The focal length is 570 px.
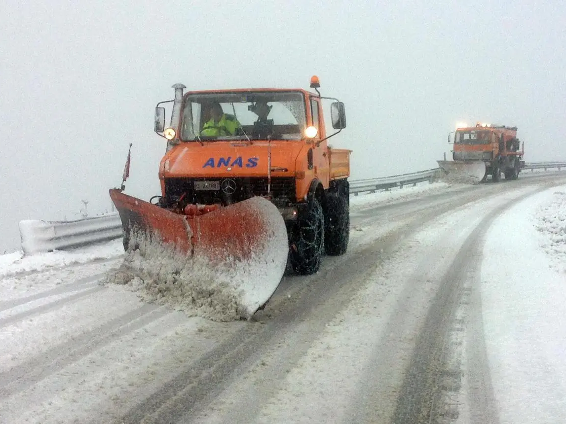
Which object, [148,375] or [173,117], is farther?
[173,117]

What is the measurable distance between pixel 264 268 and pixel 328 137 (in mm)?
2816

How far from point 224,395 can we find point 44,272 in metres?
4.33

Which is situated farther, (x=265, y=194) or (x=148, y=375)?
(x=265, y=194)

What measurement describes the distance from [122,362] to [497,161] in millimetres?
23844

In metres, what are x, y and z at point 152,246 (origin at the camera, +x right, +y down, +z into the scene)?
(-1.33, 0.35, 5.92)

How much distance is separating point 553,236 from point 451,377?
6.21m

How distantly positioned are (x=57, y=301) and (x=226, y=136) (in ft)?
8.31

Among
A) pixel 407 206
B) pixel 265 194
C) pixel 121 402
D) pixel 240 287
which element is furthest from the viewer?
pixel 407 206

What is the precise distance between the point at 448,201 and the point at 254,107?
1047 cm

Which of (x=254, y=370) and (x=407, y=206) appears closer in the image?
(x=254, y=370)

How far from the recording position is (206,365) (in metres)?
3.91

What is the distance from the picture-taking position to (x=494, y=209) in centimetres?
1385

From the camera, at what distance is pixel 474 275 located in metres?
6.63

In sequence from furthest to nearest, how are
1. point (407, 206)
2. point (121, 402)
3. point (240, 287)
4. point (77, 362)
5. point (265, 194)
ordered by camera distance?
point (407, 206), point (265, 194), point (240, 287), point (77, 362), point (121, 402)

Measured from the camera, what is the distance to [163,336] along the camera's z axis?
4.49 m

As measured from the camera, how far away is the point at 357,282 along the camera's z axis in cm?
640

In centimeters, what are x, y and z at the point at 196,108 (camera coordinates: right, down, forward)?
(-103, -124, 690)

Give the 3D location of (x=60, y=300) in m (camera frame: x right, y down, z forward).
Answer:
(-2.13, 0.85, 5.61)

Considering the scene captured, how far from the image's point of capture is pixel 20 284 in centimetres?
634

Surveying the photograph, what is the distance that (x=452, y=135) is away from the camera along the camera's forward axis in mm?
27226

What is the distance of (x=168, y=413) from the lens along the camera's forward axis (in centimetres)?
319

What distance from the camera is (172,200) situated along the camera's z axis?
20.8ft
